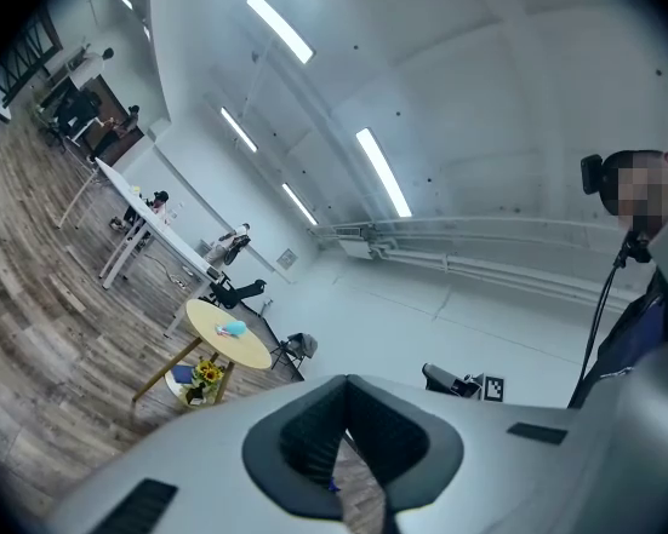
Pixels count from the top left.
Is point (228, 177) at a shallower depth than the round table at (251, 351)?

nope

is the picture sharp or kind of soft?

a bit soft and blurry

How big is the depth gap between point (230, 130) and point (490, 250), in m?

About 1.83 m.

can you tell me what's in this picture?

a tilted wide-angle view past a grey and black gripper of a big white room with a wood-look floor, a small round table, a long white table, and several people around.

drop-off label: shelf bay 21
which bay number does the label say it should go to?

bay 21

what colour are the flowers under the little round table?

yellow

